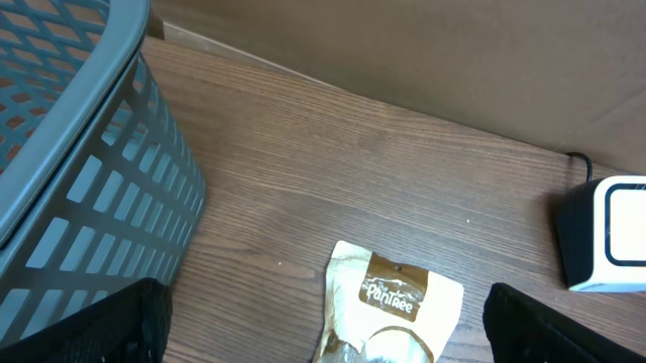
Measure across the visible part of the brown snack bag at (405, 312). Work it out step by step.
True size ~ 14.7 cm
Endpoints: (326, 301), (457, 320)
Size in the image = sqrt((457 - 326)**2 + (320 - 301)**2) = 132 px
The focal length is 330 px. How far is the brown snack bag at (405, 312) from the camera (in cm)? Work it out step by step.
Distance from the camera = focal length * true size / size in the image = 330 * 14.7 / 132 = 36.8 cm
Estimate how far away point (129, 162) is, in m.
0.209
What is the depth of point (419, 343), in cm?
34.7
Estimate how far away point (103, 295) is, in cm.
22.3
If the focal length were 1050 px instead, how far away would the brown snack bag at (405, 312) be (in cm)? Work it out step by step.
Distance from the camera = focal length * true size / size in the image = 1050 * 14.7 / 132 = 116.9 cm
